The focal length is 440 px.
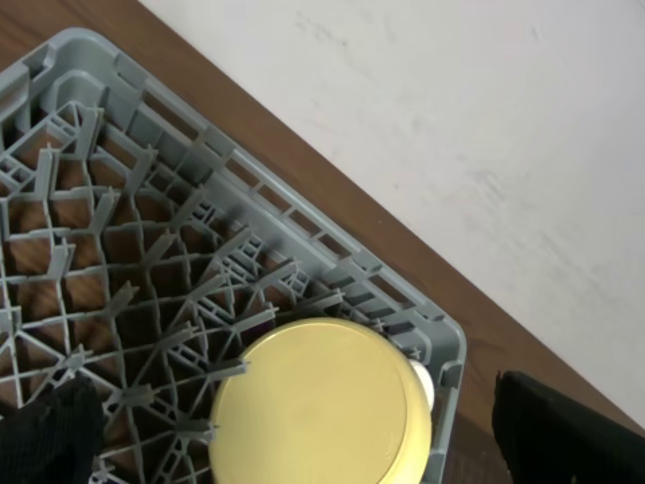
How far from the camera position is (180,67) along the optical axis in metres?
0.516

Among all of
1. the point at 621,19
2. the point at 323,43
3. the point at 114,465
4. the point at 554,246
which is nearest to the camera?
the point at 114,465

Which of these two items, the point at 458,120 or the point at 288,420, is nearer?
the point at 288,420

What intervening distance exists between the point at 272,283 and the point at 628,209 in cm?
41.0

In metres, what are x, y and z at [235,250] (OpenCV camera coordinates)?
(-0.092, 0.009, 0.459)

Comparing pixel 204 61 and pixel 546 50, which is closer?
pixel 546 50

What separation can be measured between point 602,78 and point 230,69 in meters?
0.405

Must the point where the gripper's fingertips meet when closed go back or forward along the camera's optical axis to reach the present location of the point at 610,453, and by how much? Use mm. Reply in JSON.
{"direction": "back", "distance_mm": 30}

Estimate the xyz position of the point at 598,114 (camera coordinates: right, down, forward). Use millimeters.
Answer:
(272, -126, 448)

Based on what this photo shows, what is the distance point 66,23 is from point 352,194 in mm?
395

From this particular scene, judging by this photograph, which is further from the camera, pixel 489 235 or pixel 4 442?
pixel 489 235

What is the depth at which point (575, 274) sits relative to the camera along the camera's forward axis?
61.0 cm

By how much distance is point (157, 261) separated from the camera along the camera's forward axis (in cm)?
40.7

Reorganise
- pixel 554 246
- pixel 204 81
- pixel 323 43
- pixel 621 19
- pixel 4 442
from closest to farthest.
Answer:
pixel 4 442 < pixel 621 19 < pixel 323 43 < pixel 204 81 < pixel 554 246

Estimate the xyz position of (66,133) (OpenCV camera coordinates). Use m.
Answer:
(-0.241, -0.102, 0.393)

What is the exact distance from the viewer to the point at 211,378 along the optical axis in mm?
384

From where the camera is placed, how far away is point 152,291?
39.5cm

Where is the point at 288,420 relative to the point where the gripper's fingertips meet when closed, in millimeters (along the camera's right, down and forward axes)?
(-20, 106, 245)

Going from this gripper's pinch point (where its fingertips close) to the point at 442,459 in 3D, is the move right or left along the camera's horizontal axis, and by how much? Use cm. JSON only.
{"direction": "right", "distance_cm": 12.0}

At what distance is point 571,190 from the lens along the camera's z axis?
1.697ft

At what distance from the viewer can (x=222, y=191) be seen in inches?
17.40

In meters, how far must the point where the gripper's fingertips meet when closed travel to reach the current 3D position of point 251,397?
0.284

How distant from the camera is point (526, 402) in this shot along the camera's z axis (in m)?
0.086

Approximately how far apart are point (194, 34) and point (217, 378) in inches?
16.13

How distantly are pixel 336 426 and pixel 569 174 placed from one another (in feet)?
1.257

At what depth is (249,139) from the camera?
0.539 metres

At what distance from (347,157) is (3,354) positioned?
0.439m
